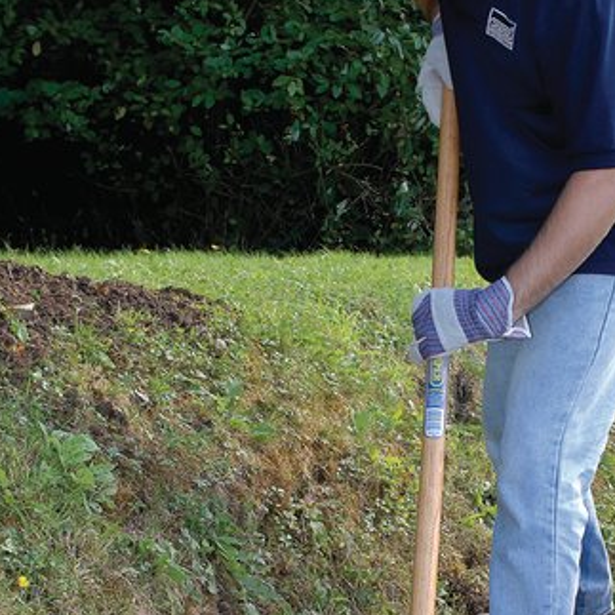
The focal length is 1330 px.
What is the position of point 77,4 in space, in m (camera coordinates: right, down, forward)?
(-1.38, -1.81, 8.41)

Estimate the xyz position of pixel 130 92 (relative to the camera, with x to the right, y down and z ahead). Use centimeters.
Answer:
(-104, -126, 816)

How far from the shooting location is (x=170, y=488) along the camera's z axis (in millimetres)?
3619

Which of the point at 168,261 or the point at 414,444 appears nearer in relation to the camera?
the point at 414,444

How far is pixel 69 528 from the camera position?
10.4ft

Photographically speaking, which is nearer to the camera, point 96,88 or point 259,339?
point 259,339

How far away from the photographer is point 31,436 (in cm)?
344

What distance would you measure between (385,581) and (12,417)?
1.23 metres

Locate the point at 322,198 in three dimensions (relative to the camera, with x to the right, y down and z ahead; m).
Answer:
(0.10, -0.66, 8.38)

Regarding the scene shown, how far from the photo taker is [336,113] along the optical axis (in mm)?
8196

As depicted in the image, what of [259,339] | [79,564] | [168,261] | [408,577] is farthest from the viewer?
[168,261]

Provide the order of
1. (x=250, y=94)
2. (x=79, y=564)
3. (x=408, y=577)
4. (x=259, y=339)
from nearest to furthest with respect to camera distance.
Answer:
1. (x=79, y=564)
2. (x=408, y=577)
3. (x=259, y=339)
4. (x=250, y=94)

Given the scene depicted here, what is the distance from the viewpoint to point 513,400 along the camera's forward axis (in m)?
3.22

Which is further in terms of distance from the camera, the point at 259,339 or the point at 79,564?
the point at 259,339

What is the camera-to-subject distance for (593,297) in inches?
125

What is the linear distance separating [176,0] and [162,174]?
1.04 meters

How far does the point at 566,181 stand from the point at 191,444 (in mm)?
1350

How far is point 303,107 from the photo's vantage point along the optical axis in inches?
308

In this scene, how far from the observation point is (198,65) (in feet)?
26.4

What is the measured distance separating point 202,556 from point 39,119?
5345mm

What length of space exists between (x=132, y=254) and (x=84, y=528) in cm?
342

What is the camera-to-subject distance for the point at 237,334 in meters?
4.72

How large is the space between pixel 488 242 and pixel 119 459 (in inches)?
44.8
